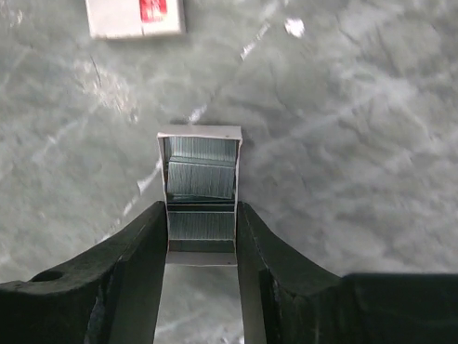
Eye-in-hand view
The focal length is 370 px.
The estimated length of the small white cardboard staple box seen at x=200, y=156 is 2.2 inches.
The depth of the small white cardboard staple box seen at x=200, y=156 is 5.2 inches.
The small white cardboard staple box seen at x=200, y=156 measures 1.1 inches across.
